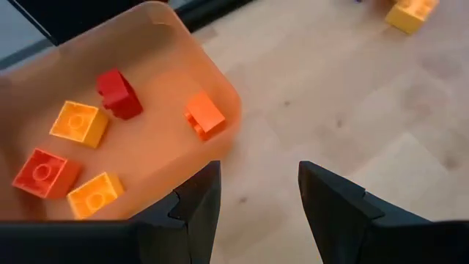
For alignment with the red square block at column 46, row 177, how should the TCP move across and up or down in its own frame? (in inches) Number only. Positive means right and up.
-6.2, -1.5
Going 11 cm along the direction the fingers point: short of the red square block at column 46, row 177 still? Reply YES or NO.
NO
